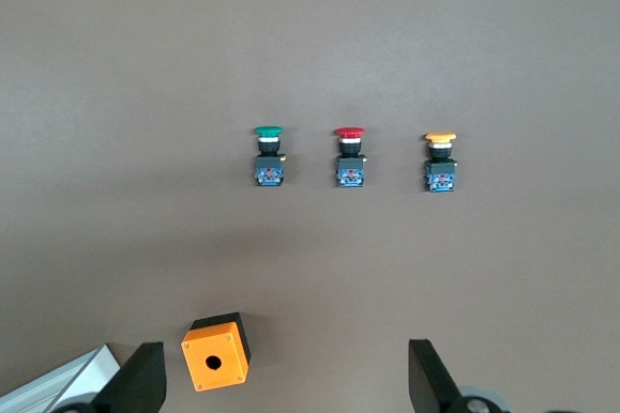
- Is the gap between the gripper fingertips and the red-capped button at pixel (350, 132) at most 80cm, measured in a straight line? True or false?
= True
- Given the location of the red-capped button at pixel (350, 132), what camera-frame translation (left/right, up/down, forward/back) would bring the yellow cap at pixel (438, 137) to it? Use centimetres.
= left by 11.6 / up by 0.7 / forward by 0.0
